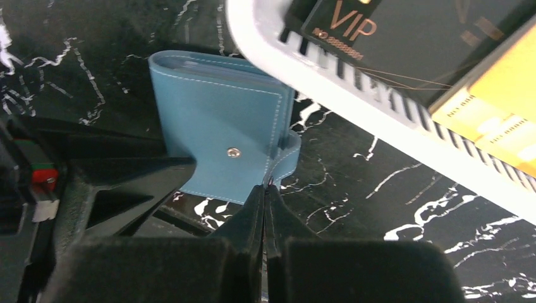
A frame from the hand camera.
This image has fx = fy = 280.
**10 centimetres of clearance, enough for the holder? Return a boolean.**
True

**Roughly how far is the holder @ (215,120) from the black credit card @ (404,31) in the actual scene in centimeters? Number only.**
10.3

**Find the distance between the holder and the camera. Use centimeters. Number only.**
15.8

